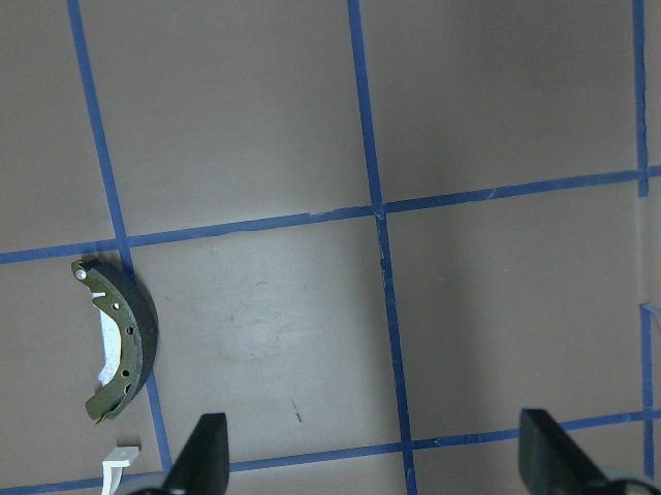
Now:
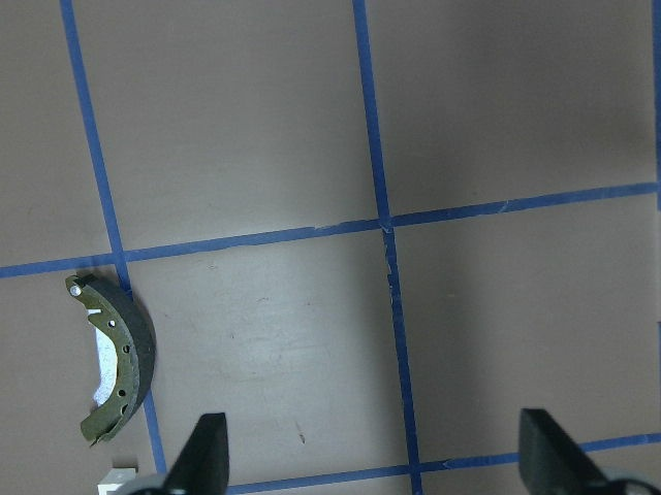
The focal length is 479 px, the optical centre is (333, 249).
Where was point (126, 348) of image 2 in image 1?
[130, 329]
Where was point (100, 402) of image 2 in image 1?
[105, 382]
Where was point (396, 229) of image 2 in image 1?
[388, 215]
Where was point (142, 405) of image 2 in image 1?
[144, 385]
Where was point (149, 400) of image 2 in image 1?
[151, 380]
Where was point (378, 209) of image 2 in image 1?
[371, 196]
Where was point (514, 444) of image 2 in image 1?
[504, 423]
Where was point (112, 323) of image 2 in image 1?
[116, 305]
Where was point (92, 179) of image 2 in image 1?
[97, 168]
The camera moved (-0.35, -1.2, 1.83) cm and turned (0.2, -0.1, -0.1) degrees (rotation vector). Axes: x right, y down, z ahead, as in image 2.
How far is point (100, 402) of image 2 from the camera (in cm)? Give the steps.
Match in image 1: (105, 382)
Lens distortion: small
With the camera's turn undone = (105, 382) rotated by (-0.2, 0.1, 0.1) degrees = (106, 383)
Shift in y = 383 - 402 = -19 px
Pixels from centre = 383 - 249 = 134 px
Depth = (focal length * move down - pixels from centre * move ahead) / shift = (479 * (-1.2) - 134 * 1.83) / (-19) = (-574.8 - 245.22) / (-19) = -820.02 / (-19) = 43.2 cm
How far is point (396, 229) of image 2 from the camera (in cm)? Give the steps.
Match in image 1: (388, 215)
Lens distortion: small
With the camera's turn undone = (388, 215) rotated by (-0.2, 0.1, 0.1) degrees = (389, 217)
Shift in y = 217 - 229 = -12 px
Pixels from centre = 217 - 249 = -32 px
Depth = (focal length * move down - pixels from centre * move ahead) / shift = (479 * (-1.2) - (-32) * 1.83) / (-12) = (-574.8 - (-58.56)) / (-12) = -516.24 / (-12) = 43.0 cm
